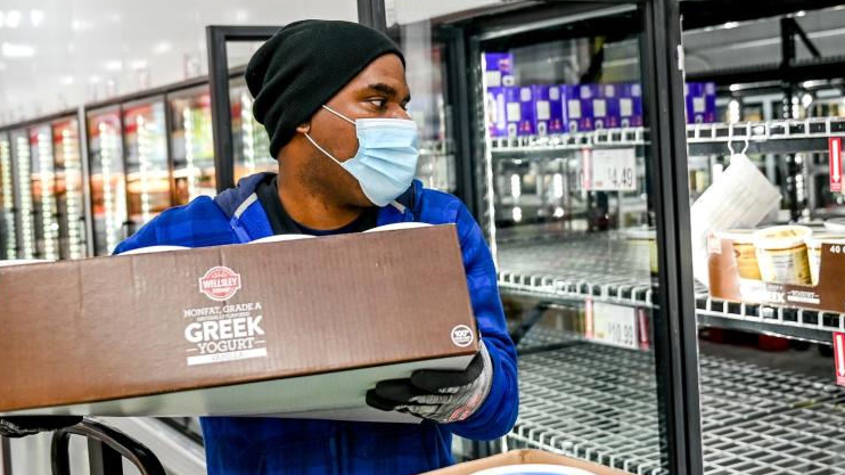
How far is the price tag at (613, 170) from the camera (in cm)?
353.7
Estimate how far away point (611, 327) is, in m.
3.602
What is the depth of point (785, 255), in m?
2.893
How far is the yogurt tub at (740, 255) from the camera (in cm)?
303.9
